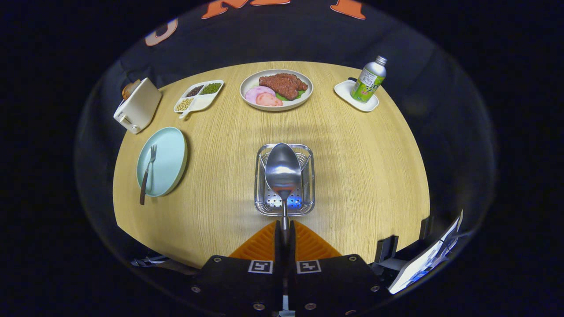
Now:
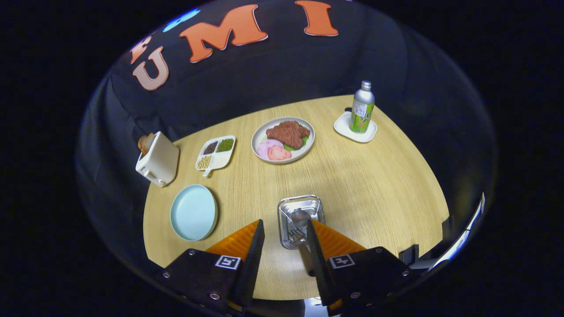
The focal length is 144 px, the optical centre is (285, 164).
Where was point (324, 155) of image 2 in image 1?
[318, 112]
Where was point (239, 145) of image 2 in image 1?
[226, 89]
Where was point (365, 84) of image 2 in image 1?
[380, 59]
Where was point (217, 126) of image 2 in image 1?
[207, 73]
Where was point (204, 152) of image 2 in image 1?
[187, 95]
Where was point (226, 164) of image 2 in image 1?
[207, 106]
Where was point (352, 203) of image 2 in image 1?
[340, 168]
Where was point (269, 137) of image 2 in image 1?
[261, 84]
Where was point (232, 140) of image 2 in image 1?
[220, 84]
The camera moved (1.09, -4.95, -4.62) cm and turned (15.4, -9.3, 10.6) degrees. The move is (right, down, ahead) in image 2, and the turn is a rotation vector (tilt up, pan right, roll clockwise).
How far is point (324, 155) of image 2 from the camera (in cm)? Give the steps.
In image 1: (318, 112)
Lens distortion: too large to triangulate
Depth by eye ~ 41.4 cm
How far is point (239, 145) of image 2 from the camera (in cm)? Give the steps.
In image 1: (226, 89)
Lens distortion: too large to triangulate
Depth by eye ~ 52.1 cm
